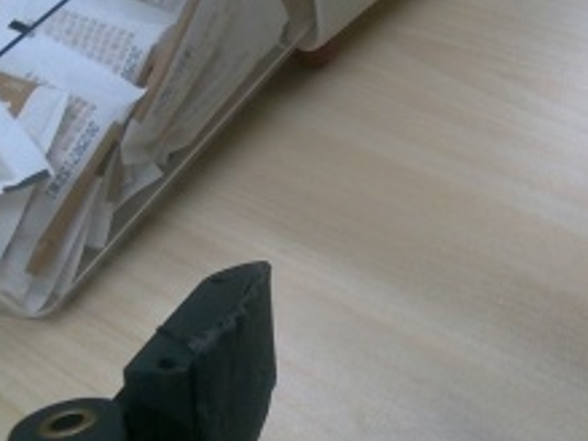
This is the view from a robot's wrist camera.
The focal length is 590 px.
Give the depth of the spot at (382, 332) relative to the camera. 5.7 inches
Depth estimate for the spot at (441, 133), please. 7.6 inches
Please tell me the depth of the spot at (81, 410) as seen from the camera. 2.7 inches
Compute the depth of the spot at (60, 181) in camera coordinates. 5.9 inches
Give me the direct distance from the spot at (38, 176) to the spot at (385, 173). 3.7 inches
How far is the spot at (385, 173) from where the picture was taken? 7.2 inches
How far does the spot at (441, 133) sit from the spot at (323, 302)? 3.0 inches
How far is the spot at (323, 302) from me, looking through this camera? 6.0 inches
